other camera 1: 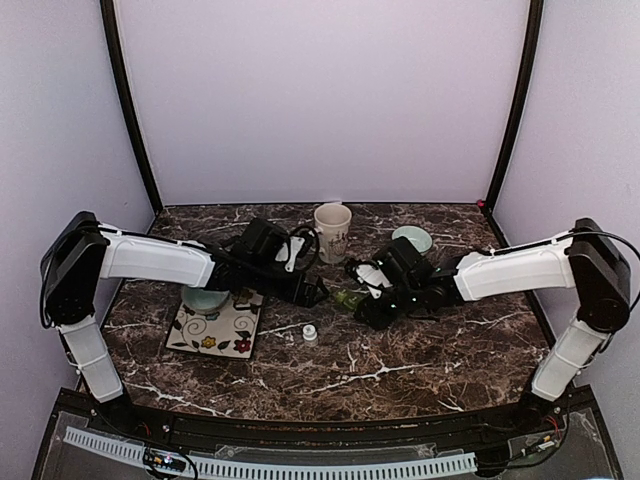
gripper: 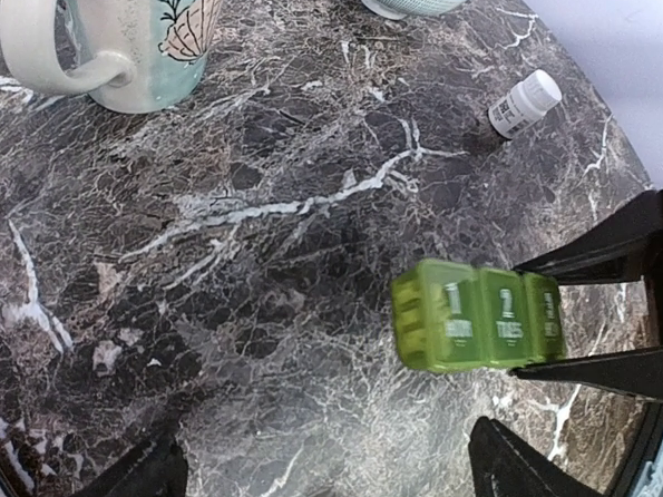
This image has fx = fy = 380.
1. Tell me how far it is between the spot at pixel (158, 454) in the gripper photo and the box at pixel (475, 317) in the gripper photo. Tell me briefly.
Close to 11.4 cm.
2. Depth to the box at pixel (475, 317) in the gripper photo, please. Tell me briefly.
13.4 cm, roughly.
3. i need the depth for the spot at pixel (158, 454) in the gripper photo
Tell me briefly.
The camera is 8.3 cm from the spot at pixel (158, 454) in the gripper photo.
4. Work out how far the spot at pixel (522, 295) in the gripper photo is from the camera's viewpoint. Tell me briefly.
I'd estimate 15.0 cm.
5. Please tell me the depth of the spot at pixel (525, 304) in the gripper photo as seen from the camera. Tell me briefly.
That's 14.9 cm.
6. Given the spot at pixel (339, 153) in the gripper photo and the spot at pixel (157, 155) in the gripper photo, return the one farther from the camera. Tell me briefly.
That's the spot at pixel (339, 153) in the gripper photo.
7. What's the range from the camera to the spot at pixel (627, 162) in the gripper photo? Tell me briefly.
The depth is 39.0 cm.
